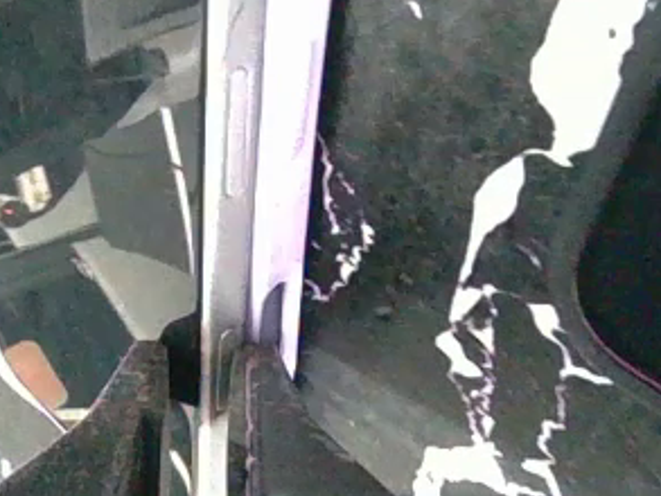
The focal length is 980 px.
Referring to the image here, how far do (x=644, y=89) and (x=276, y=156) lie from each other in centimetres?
5.3

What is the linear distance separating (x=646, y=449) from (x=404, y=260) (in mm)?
40

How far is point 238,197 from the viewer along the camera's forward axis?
0.449ft

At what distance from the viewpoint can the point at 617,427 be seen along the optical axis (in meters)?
0.132

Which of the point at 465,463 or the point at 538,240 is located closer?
the point at 538,240

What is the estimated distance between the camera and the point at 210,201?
0.138 meters

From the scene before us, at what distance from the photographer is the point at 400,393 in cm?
15.2

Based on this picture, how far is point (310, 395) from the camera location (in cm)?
16.5

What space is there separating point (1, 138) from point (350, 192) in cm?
6.8

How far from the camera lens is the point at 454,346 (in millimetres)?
141

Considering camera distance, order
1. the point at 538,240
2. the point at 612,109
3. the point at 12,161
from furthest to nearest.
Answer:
the point at 12,161
the point at 538,240
the point at 612,109

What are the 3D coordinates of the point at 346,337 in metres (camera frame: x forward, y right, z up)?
(0.153, 0.002, -0.014)

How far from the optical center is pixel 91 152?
0.500 ft

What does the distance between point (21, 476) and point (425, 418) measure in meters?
0.075

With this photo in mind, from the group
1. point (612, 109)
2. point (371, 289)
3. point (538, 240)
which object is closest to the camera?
point (612, 109)

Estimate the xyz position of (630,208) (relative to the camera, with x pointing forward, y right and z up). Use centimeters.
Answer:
(10.3, 3.0, 0.4)

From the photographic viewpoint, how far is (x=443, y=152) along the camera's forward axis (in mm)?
125

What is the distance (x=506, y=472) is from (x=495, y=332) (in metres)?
0.025

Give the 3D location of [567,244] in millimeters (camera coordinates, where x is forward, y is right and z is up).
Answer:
(116, 27, 0)

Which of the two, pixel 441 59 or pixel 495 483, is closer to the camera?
pixel 441 59

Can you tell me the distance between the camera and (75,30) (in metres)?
0.141

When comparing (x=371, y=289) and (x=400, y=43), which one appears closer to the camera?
(x=400, y=43)
